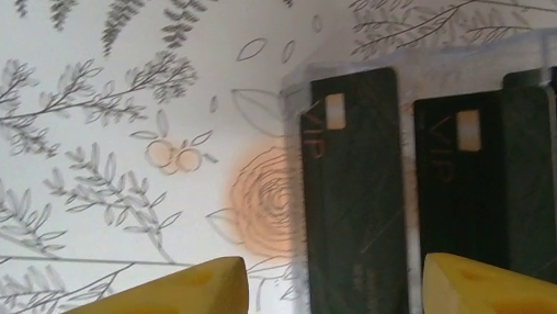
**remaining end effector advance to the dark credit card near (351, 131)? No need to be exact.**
2 inches or so.

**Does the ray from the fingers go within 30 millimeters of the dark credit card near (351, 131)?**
yes

